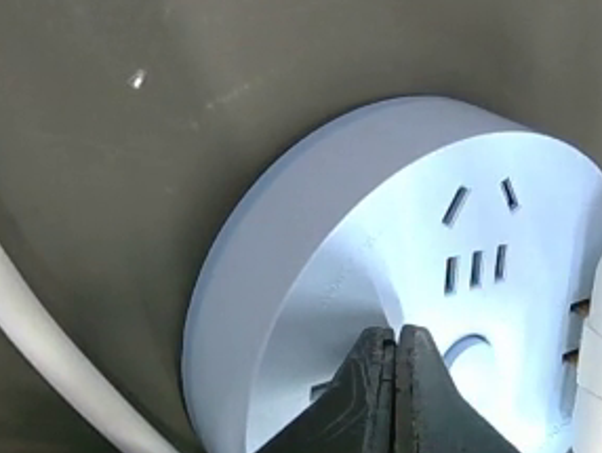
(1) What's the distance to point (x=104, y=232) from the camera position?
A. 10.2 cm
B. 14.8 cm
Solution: B.
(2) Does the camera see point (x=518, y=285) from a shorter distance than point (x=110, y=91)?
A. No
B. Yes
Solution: A.
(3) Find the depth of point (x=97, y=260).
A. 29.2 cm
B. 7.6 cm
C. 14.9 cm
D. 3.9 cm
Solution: C.
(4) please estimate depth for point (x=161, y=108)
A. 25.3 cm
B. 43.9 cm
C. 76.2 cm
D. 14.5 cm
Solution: D.
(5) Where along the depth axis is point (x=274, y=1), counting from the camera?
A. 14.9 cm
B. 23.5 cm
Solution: A.
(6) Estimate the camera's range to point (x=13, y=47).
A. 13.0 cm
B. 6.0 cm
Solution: A.
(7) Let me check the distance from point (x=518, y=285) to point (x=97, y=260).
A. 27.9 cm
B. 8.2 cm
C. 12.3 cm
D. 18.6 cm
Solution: B.
